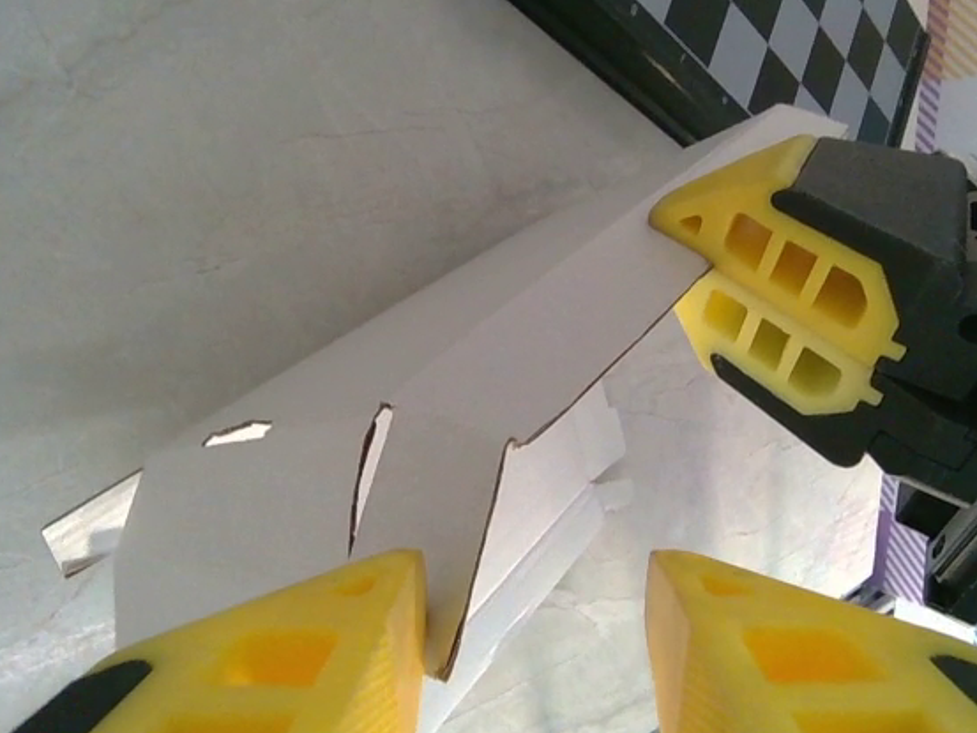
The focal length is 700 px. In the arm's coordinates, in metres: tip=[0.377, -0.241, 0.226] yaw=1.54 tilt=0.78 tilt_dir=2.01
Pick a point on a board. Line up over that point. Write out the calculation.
Board: pixel (719, 2)
Where the gripper would land: (153, 372)
Error right in the image: about 0.258 m
Error up in the image: about 0.164 m
Image right, in the arm's axes = (cos(yaw), sin(yaw)) = (cos(1.54), sin(1.54)) = (0.031, 1.000)
Image up, in the arm's axes = (-sin(yaw), cos(yaw)) = (-1.000, 0.031)
Move = error right * image right + error up * image up = 0.258 * (0.031, 1.000) + 0.164 * (-1.000, 0.031) = (-0.156, 0.263) m
Target = tip + move = (0.377, -0.241) + (-0.156, 0.263) = (0.221, 0.022) m
Distance to move = sqrt((-0.156)^2 + 0.263^2) = 0.306 m
Lined up already (within 0.02 m)? 0.306 >= 0.02, so no
